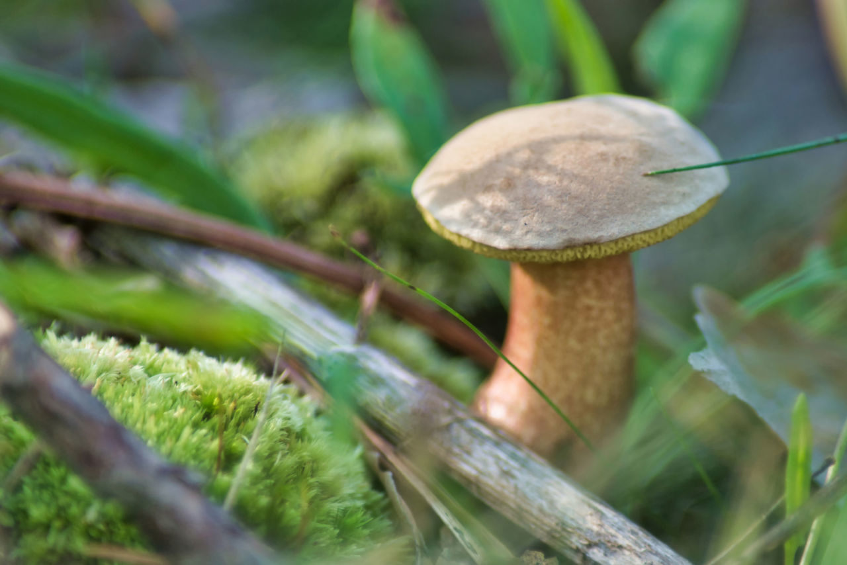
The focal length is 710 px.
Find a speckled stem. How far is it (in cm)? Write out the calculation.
Pixel: (565, 352)
Endpoints: (533, 449), (595, 259)
Span in the image = sqrt((595 - 533)^2 + (449 - 259)^2) = 200 px
Actual span ≈ 5.0 cm
Depth = focal length * actual span / span in the image = 710 * 5.0 / 200 = 17.8 cm
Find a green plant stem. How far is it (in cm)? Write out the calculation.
Pixel: (472, 329)
Endpoints: (330, 227), (595, 450)
Span in the image = sqrt((595 - 330)^2 + (450 - 227)^2) = 346 px
Actual span ≈ 6.6 cm
Depth = focal length * actual span / span in the image = 710 * 6.6 / 346 = 13.5 cm
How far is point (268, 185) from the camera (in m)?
0.255
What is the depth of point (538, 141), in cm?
15.5
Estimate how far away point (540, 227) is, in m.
0.143
